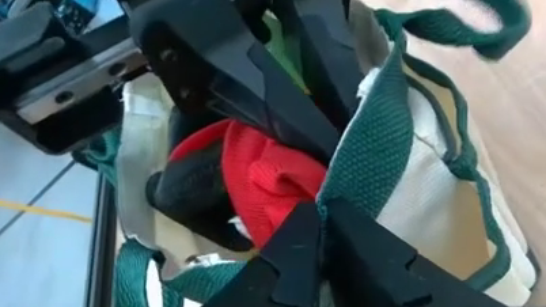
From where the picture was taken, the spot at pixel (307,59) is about 14 centimeters away.
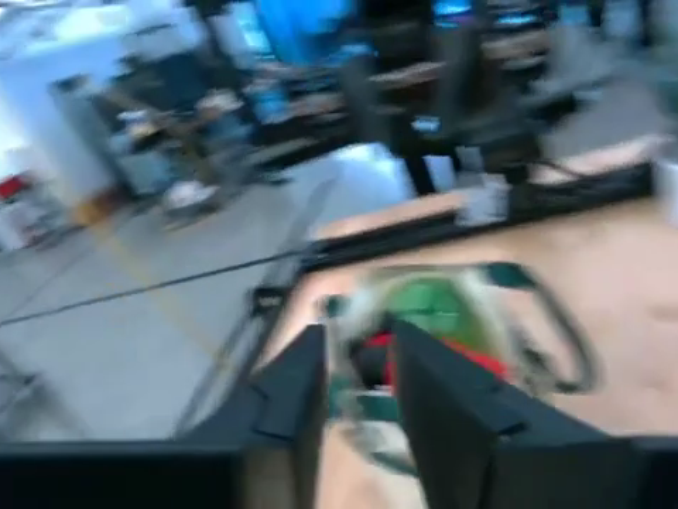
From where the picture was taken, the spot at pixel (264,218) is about 386 centimeters away.
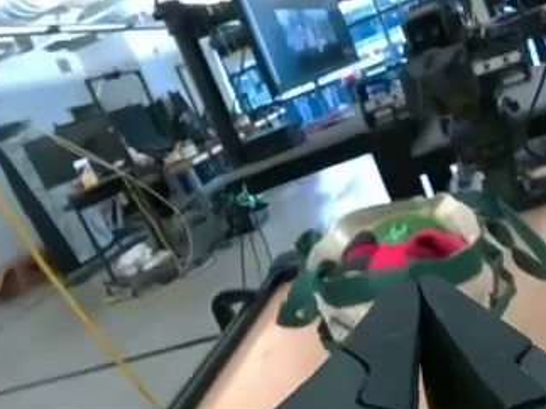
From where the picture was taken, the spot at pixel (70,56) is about 575 centimeters away.
